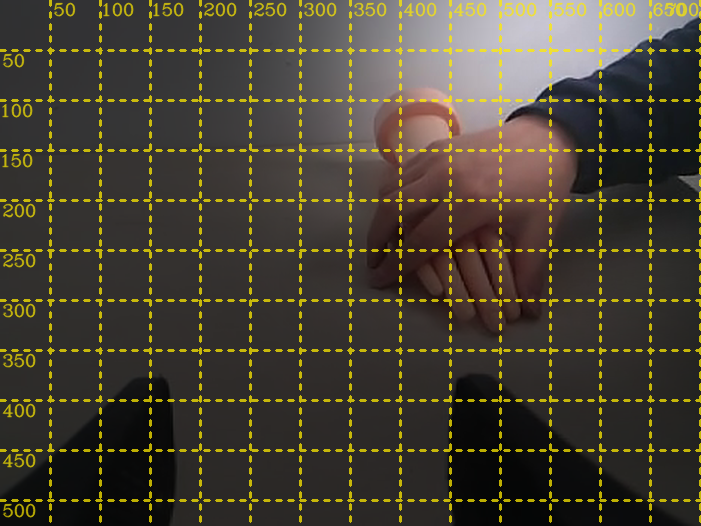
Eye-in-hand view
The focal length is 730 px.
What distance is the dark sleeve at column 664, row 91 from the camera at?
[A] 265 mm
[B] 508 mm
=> B
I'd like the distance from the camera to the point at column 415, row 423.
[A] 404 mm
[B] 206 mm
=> A
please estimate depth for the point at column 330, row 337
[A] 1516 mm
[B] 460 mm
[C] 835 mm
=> B
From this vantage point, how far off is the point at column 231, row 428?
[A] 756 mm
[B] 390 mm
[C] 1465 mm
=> B
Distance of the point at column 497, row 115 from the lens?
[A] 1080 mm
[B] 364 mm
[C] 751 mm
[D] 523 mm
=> C
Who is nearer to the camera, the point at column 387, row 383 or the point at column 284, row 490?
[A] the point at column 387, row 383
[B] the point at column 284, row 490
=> B
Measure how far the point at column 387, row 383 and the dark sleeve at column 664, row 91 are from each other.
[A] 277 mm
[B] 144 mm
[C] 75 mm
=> A
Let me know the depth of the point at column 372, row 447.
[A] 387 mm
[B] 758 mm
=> A
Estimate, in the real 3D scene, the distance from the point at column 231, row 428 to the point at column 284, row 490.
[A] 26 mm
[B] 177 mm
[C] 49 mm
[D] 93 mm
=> C
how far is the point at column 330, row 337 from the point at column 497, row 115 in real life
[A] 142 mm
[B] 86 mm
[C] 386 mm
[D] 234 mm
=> C
